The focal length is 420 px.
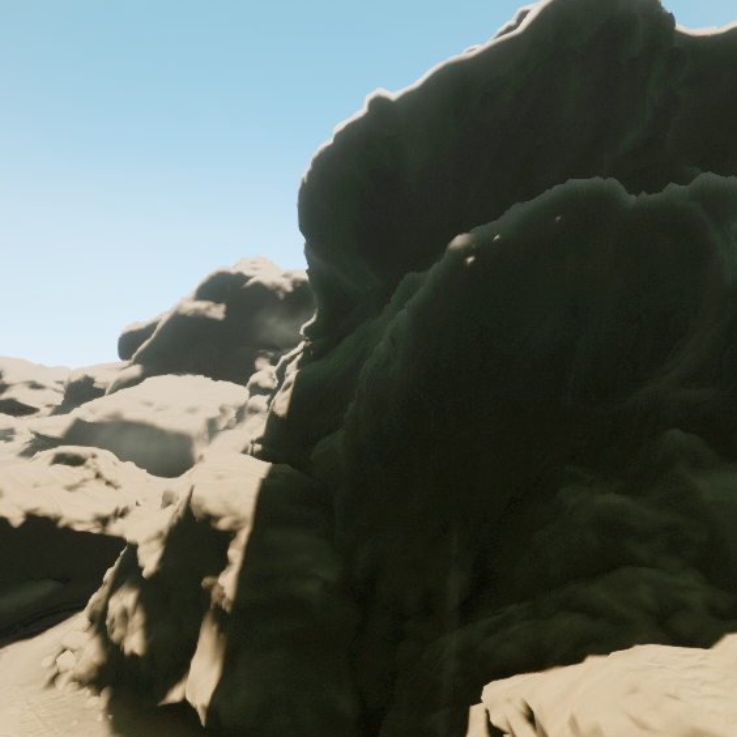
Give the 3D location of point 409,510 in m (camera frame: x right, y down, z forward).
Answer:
(2.36, 8.13, 24.00)

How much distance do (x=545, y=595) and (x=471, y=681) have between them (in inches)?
151

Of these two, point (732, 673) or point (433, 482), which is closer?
point (732, 673)

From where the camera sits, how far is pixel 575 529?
642 inches

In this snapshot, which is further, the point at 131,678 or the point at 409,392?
the point at 131,678

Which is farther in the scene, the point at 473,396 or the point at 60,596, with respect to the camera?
the point at 60,596

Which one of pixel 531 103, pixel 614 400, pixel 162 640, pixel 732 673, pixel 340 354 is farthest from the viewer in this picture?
pixel 340 354

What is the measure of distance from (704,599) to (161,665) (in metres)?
26.6

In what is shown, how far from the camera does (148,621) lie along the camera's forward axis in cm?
2632

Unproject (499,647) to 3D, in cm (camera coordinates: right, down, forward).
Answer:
(381, 810, 1217)

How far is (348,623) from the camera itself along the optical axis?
2295 cm

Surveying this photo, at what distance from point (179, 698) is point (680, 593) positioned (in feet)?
79.6

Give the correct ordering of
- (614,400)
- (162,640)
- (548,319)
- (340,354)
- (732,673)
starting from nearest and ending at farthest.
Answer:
(732,673) < (614,400) < (548,319) < (162,640) < (340,354)

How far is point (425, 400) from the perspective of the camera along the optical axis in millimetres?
21269

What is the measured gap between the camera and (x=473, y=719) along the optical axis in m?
10.6

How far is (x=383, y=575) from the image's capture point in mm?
23506

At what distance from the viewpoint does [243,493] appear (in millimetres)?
29866

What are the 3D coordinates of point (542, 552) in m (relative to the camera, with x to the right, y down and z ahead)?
(7.33, 7.72, 17.63)

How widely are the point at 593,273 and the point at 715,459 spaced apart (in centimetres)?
965

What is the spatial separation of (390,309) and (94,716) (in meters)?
33.1

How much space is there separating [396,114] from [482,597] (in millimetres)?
40961

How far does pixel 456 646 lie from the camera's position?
14.0 metres

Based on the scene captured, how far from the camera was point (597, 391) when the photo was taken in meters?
20.0
